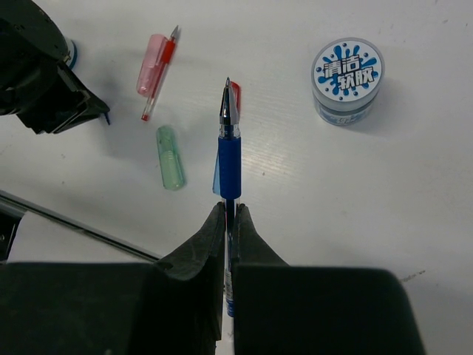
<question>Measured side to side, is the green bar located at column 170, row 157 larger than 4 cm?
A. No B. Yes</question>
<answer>A. No</answer>
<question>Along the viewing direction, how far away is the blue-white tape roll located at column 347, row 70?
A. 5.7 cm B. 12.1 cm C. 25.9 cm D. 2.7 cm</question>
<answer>C. 25.9 cm</answer>
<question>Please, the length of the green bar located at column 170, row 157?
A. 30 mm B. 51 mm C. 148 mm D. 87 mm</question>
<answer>D. 87 mm</answer>
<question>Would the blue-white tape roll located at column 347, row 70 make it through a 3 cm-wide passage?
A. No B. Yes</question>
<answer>A. No</answer>
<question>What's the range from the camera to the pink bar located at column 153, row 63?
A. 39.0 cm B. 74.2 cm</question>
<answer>A. 39.0 cm</answer>
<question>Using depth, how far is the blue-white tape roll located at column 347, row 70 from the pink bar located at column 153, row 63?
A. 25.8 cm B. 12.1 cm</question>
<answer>A. 25.8 cm</answer>
